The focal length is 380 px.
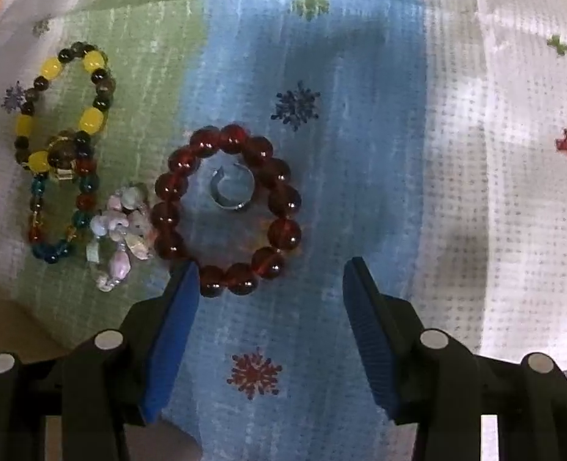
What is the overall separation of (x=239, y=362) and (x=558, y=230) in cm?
15.2

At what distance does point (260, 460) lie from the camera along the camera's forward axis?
0.14 meters

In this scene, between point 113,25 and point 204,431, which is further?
point 113,25

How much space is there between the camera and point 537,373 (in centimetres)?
6.6

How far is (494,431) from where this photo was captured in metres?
0.13

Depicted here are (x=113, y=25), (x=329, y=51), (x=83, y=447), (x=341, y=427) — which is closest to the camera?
(x=83, y=447)

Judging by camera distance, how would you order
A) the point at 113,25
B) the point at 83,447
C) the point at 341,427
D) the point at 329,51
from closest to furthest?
the point at 83,447
the point at 341,427
the point at 329,51
the point at 113,25

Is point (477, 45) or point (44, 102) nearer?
point (477, 45)

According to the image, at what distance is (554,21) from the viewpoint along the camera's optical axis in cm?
14.6

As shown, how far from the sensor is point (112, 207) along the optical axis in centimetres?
17.0

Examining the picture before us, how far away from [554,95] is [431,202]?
94 millimetres

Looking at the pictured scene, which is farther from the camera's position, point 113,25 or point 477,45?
point 113,25

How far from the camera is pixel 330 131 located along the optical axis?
0.16 metres

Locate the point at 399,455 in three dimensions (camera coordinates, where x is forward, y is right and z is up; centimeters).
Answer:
(13.0, 4.8, -9.4)

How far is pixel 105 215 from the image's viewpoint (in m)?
0.17

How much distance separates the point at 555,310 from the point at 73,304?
0.23 metres

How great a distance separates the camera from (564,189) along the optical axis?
0.14m

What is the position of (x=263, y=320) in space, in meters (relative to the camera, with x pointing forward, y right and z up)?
(0.152, -0.008, -0.037)

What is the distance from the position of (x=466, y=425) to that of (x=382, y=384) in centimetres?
2.8

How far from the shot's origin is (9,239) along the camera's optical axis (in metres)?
0.18

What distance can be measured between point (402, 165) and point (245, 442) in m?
0.14

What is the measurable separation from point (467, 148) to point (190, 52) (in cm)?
14.4

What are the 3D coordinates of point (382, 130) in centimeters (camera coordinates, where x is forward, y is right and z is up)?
(15.4, 4.3, 4.2)
